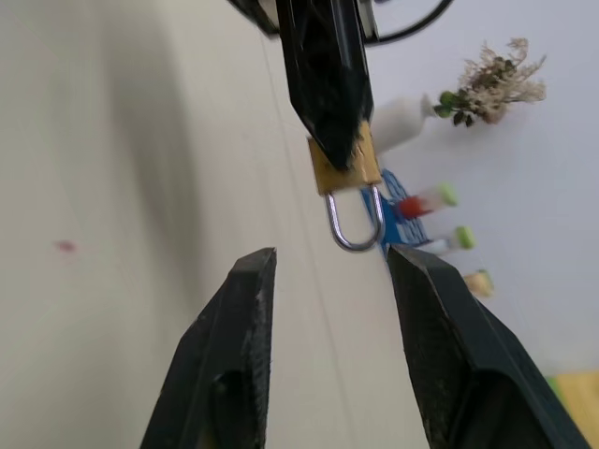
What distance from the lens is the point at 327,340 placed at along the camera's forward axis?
0.33 m

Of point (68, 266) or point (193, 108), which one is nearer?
point (68, 266)

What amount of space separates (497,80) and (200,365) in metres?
0.69

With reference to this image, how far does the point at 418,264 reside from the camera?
0.08m

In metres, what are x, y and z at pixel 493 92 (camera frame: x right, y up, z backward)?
(0.327, 0.214, -0.602)

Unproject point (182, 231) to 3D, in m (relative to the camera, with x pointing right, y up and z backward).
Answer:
(-0.068, -0.006, -0.220)

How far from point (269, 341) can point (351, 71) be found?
89 mm

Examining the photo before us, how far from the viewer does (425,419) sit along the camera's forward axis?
0.241 feet

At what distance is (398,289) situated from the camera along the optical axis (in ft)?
0.30

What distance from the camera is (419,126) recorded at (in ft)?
2.08

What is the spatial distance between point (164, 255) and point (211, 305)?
0.14m

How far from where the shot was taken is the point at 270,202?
0.32 m

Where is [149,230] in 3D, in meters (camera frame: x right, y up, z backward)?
(-0.080, -0.005, -0.199)

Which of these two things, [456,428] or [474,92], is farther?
[474,92]

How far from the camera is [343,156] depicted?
12.7 centimetres

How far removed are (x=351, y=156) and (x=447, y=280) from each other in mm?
66

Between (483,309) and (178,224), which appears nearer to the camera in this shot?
(483,309)

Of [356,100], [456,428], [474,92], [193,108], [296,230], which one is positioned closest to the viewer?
[456,428]

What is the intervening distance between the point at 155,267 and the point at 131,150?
0.07 meters

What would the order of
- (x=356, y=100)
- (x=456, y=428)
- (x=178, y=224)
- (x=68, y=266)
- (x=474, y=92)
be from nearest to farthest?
(x=456, y=428) → (x=356, y=100) → (x=68, y=266) → (x=178, y=224) → (x=474, y=92)

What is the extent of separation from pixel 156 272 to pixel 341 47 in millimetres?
142

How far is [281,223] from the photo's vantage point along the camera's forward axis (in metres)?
0.33

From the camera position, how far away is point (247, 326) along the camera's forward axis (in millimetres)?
65
